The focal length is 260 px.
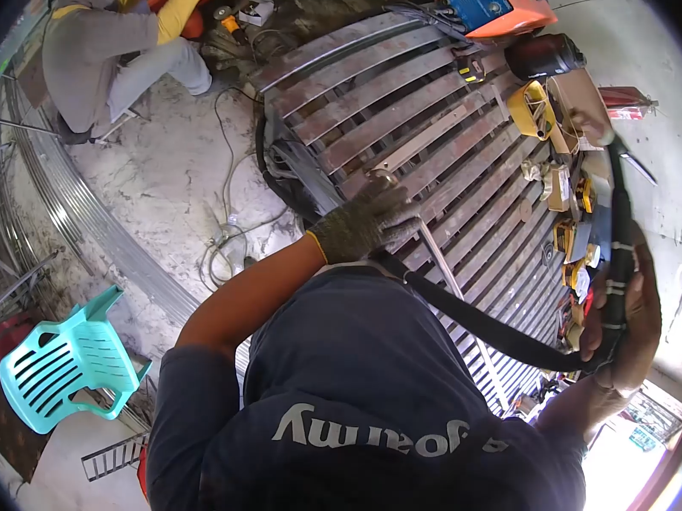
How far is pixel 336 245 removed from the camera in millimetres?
435

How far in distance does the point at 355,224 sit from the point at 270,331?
0.716 ft

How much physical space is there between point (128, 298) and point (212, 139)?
1040 mm

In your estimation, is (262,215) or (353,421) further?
(262,215)

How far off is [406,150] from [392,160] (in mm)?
44

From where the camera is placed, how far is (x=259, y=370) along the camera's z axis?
36.3 cm

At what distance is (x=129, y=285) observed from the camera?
3.843ft

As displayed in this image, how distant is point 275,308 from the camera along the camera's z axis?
1.335 ft

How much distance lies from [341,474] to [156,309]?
1575 millimetres

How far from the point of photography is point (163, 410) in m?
0.203

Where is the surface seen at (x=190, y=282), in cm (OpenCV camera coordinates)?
(-83.5, 14.9, 128.3)

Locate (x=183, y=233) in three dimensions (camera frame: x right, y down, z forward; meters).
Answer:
(-0.851, -0.125, 1.237)

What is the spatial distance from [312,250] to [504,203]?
0.620 m

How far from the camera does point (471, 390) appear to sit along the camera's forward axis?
0.262m

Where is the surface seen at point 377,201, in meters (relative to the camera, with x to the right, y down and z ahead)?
(0.060, -0.089, 0.424)

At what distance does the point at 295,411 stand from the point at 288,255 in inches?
10.24

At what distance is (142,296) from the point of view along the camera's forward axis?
122.0cm

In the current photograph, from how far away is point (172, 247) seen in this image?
1225 millimetres

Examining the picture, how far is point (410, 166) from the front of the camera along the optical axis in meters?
0.562
